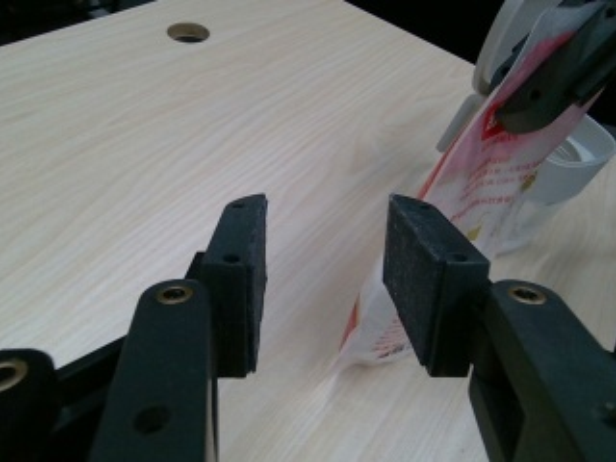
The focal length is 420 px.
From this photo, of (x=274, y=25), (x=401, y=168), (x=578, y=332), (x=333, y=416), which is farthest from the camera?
(x=274, y=25)

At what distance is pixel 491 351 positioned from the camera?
0.247 feet

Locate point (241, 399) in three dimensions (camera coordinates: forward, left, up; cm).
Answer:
(24.1, 3.9, -9.8)

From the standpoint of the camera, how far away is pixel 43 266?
0.269m

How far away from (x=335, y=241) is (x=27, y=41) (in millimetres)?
385

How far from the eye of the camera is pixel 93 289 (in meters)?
0.265

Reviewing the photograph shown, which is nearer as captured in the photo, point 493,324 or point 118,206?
point 493,324

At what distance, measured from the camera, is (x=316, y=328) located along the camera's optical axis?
277 mm

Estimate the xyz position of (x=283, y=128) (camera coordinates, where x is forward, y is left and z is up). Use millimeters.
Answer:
(403, 23, 100)

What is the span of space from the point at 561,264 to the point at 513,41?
188mm

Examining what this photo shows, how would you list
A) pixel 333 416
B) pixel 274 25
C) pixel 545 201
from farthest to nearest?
pixel 274 25
pixel 545 201
pixel 333 416

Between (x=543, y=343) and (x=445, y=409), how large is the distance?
22.3cm

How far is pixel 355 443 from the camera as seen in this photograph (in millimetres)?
237

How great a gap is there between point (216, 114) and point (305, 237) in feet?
0.536

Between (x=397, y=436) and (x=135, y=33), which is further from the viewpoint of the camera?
(x=135, y=33)

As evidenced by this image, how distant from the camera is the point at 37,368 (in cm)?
5.8

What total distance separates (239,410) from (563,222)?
1.084 ft

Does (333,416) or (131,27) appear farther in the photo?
(131,27)

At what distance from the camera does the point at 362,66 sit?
50.3 cm

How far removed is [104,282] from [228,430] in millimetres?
125

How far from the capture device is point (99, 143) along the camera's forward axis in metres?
0.348

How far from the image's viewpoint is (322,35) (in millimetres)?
535

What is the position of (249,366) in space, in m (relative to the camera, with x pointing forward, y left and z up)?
(0.086, 0.012, -0.028)
